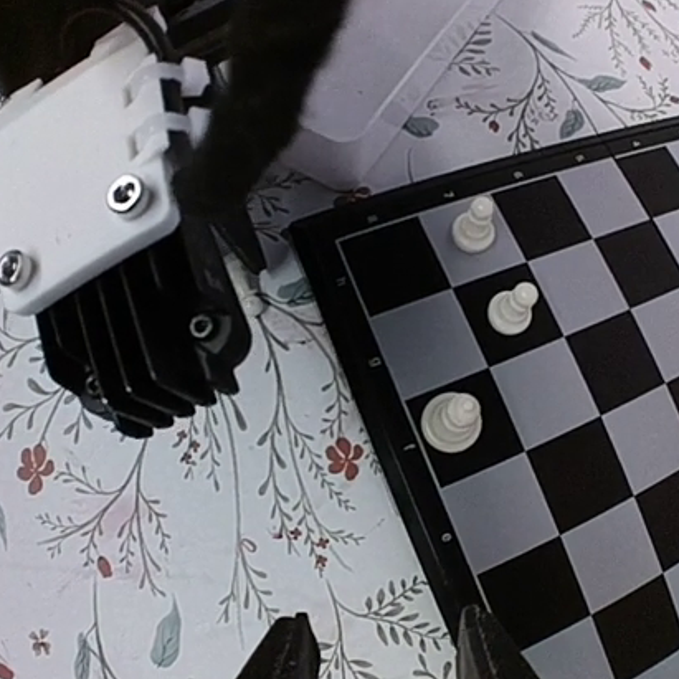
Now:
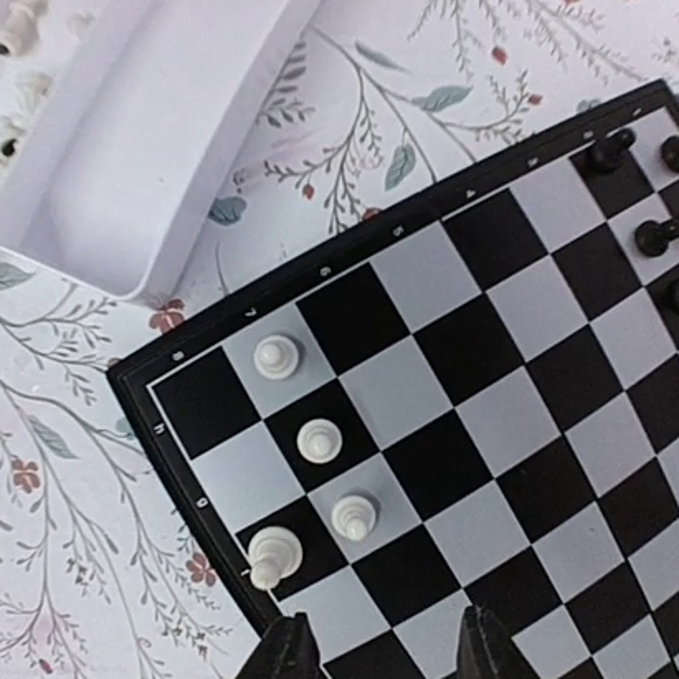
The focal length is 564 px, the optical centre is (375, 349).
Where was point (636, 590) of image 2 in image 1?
out of view
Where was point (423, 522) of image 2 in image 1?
[601, 416]
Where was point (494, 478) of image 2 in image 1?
[665, 382]
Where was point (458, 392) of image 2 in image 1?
[633, 296]
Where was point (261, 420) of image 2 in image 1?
[451, 288]
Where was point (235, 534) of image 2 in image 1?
[406, 401]
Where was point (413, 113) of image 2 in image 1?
[580, 88]
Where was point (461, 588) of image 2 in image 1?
[632, 497]
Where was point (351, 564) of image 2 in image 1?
[526, 451]
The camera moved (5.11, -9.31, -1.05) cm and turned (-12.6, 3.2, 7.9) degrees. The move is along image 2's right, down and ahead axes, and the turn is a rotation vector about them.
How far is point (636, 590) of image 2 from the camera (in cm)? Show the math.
Match in image 1: out of view, so can't triangulate
Depth ≈ 20.7 cm
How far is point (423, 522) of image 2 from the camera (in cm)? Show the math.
Match in image 1: (601, 416)
Lens distortion: too large to triangulate
Depth ≈ 20.3 cm
